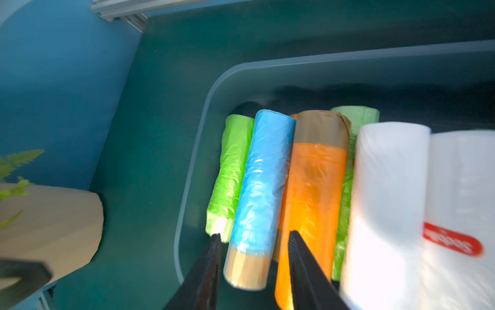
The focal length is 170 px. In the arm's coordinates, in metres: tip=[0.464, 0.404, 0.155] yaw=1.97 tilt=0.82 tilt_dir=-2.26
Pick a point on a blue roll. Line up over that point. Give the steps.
Blue roll: at (269, 156)
Spot straight below the gripper: (282, 231)
Offset right in the picture ≈ -0.007 m
Offset up in the picture ≈ 0.057 m
Picture right, in the arm's axes = (cos(yaw), sin(yaw)) = (cos(1.97), sin(1.97)) = (-0.389, 0.921)
Picture up, in the arm's axes = (-sin(yaw), cos(yaw)) = (-0.921, -0.389)
Move = offset right * picture right + offset up * picture up = -0.007 * (-0.389, 0.921) + 0.057 * (-0.921, -0.389) = (-0.050, -0.029) m
New position = tip + move = (0.464, 0.404) + (-0.050, -0.029) = (0.414, 0.375) m
Distance to move = sqrt((-0.050)^2 + (-0.029)^2) = 0.058 m
Lined up before the move (within 0.02 m)? 0.058 >= 0.02, so no
